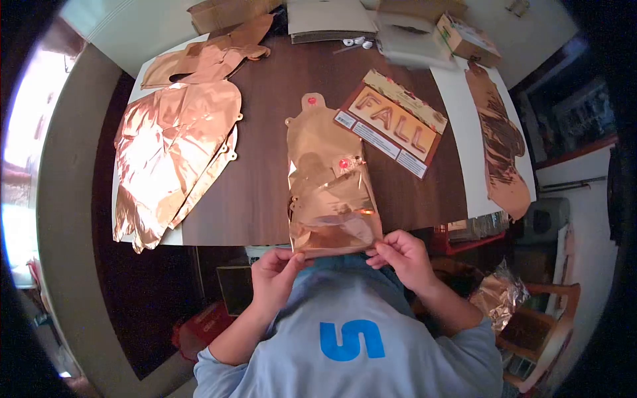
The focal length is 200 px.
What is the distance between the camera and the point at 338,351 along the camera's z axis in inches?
7.40

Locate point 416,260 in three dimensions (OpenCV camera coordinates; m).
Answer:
(0.157, 0.104, 0.271)

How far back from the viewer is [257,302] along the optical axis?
273 mm

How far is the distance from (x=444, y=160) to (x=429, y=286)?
0.23m

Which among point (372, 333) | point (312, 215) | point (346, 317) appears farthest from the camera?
point (312, 215)

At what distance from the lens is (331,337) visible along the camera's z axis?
0.686 feet

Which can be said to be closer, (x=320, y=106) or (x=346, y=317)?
(x=346, y=317)

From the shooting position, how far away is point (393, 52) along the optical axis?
0.36 metres

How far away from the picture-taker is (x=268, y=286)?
0.27m

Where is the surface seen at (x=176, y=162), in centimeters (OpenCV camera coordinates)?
(-27.7, -6.1, 34.2)

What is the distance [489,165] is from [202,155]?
60.9 centimetres

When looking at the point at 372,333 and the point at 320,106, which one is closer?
the point at 372,333

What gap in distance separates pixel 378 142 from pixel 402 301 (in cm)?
26.6

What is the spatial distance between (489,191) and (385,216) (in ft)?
0.90

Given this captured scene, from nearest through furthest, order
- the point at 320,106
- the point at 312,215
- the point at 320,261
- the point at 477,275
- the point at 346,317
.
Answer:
the point at 346,317
the point at 312,215
the point at 320,106
the point at 320,261
the point at 477,275

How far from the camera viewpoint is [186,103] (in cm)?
35.7

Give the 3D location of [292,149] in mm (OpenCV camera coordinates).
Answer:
(-36, -73, 340)

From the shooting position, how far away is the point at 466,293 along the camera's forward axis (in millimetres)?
588

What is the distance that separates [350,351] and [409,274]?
14.8cm

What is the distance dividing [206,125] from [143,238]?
28.3 cm

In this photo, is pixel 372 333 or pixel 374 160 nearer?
pixel 372 333

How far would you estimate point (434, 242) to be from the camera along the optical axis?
64.3 centimetres

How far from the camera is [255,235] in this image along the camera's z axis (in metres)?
0.33
